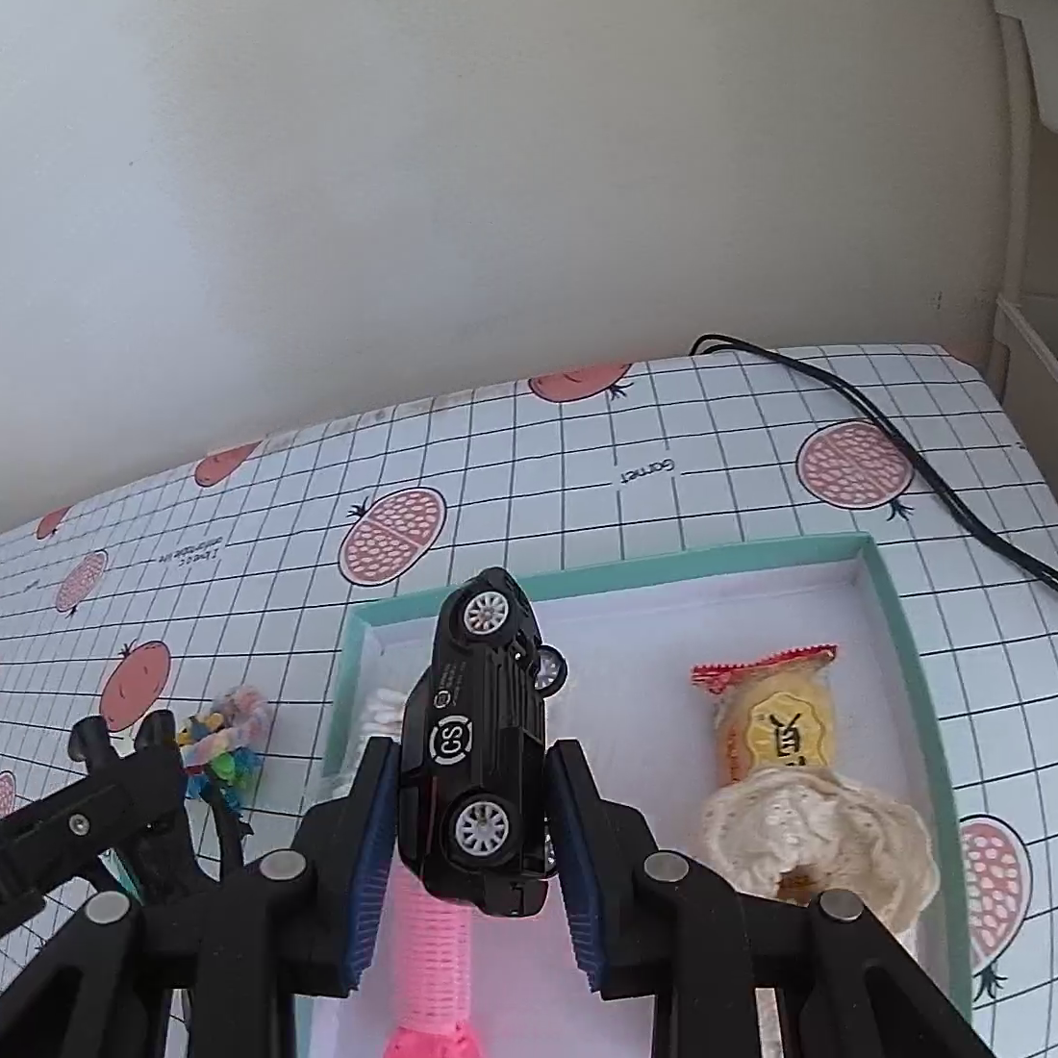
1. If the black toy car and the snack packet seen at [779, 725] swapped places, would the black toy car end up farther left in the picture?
no
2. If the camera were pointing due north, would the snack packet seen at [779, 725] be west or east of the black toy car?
east
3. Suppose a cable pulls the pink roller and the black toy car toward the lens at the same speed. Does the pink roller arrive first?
no
